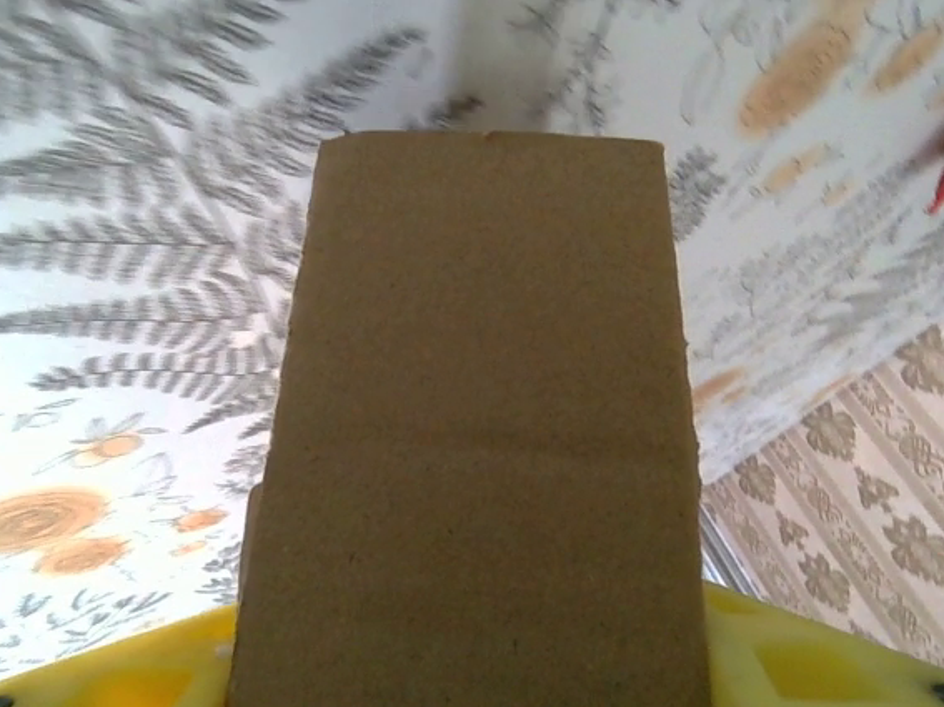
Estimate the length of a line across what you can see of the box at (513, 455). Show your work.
True size ≈ 5.1 cm
Edge pixels: (270, 455), (696, 455)
Size in pixels = 696 - 270 = 426 px
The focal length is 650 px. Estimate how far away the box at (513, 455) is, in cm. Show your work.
Distance = focal length × true size / size in pixels = 650 × 5.1 / 426 = 7.8 cm
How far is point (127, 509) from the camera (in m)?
0.199
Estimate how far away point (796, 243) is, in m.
0.243
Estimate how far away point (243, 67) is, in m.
0.093
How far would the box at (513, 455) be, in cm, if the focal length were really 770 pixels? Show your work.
Distance = focal length × true size / size in pixels = 770 × 5.1 / 426 = 9.2 cm
